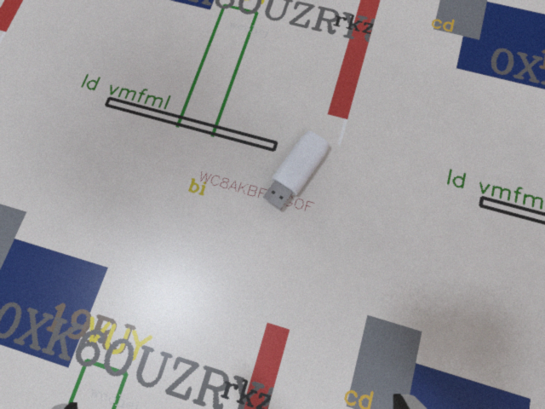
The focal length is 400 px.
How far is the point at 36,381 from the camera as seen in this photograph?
20.6 cm

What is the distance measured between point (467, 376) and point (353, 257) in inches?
3.14

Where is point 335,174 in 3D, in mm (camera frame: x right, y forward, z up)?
(36, 231, 17)

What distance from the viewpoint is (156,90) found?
0.247m

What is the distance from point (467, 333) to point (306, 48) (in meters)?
0.188

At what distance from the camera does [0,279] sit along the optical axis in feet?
0.722

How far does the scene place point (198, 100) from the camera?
0.803ft

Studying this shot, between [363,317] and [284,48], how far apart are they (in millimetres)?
167

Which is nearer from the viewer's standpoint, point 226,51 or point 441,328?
point 441,328

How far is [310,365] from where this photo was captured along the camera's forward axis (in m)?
0.205

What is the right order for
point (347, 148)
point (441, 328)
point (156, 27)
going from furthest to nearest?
point (156, 27) > point (347, 148) > point (441, 328)

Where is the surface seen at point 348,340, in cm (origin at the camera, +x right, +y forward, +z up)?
(3.9, 20.8, -7.0)

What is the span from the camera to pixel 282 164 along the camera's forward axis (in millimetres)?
225

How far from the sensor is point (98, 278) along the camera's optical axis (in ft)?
0.718

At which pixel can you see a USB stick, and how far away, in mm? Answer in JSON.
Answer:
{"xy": [296, 169], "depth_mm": 223}

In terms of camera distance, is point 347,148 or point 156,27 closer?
point 347,148

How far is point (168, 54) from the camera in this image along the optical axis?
9.99 inches

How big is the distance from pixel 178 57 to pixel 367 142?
12.9 cm
